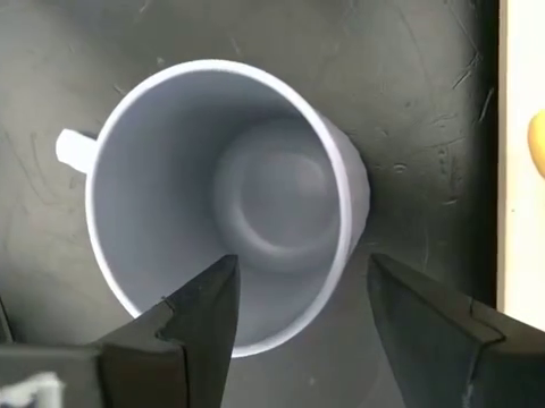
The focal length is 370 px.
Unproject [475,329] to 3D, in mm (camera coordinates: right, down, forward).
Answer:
(34, 21, 63)

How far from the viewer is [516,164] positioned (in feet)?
0.388

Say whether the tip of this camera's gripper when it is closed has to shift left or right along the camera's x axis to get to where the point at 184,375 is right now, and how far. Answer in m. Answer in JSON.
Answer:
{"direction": "left", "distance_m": 0.023}

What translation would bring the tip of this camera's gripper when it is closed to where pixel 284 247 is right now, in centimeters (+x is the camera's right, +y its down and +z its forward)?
(-0.3, 0.2, 7.2)

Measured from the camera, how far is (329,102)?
6.89 inches

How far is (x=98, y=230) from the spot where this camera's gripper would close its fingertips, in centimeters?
6.8

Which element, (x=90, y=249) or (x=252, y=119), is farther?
(x=90, y=249)

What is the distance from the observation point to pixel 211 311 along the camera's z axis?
73 mm

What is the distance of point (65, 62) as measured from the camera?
0.229 metres

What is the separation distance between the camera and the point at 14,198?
25.7 cm

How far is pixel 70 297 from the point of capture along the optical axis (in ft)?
0.808

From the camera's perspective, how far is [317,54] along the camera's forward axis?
0.574ft

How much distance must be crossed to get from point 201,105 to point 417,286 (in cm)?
9.3

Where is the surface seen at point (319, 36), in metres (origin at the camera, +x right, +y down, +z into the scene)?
(0.022, -0.079, 0.174)

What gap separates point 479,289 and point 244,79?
133 mm

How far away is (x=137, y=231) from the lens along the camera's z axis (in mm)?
135

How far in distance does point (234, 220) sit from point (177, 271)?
50mm

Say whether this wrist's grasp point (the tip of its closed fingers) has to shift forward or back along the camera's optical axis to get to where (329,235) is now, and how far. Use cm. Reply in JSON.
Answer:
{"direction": "forward", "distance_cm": 6.2}

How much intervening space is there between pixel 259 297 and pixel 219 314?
2.75 inches

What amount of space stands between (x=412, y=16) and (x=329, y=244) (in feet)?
0.347

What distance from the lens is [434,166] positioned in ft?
0.530

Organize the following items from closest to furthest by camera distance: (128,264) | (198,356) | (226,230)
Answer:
(198,356)
(128,264)
(226,230)

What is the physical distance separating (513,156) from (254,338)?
99mm

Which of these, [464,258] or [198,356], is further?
[464,258]

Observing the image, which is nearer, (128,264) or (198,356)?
(198,356)

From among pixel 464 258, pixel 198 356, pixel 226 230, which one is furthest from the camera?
pixel 226 230

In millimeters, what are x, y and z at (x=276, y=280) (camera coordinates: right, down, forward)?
(2, 34, 165)
